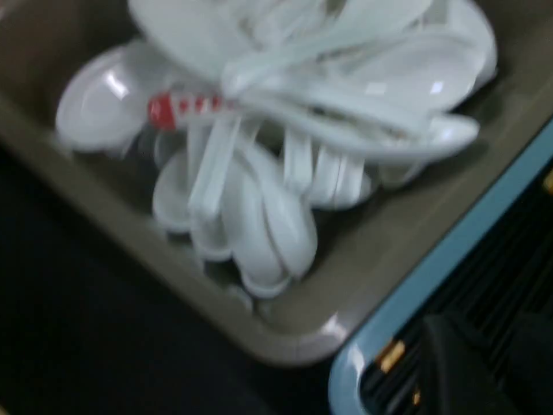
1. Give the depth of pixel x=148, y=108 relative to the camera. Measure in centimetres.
Approximately 26.2 cm.
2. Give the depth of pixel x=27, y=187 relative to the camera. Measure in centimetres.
Close to 30.2 cm.
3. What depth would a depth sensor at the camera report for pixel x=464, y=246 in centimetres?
Roughly 25.2 cm.
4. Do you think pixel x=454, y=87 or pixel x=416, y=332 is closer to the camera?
Pixel x=454, y=87.
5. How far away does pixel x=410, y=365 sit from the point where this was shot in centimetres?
Looks like 33.3 cm.
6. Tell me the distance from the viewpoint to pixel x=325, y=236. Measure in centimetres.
Looks like 30.9 cm.
